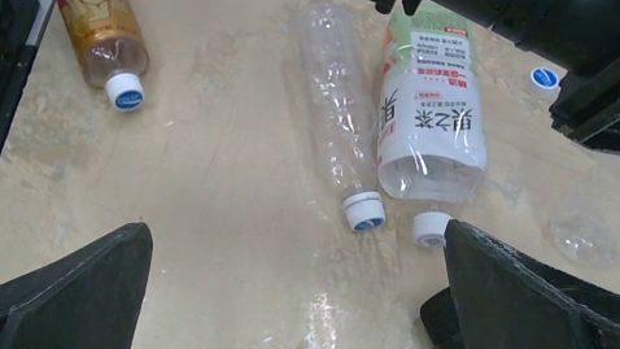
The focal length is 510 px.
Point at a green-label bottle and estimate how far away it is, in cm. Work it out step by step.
Position in the image: (431, 113)
Opposite edges: (379, 123), (483, 123)
Apparent span = 483 − 379 = 104 px
True span ≈ 8.2 cm
Depth = focal length × true span ÷ apparent span = 510 × 8.2 ÷ 104 = 40.2 cm
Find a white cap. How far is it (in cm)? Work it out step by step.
Position in the image: (431, 230)
Opposite edges: (432, 212), (432, 247)
Apparent span = 247 − 212 = 35 px
True span ≈ 2.8 cm
Depth = focal length × true span ÷ apparent span = 510 × 2.8 ÷ 35 = 40.8 cm
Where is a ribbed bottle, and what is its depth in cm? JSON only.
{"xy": [330, 100], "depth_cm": 44.1}
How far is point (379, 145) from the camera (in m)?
0.416
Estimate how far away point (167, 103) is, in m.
0.485
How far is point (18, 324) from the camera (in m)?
0.080
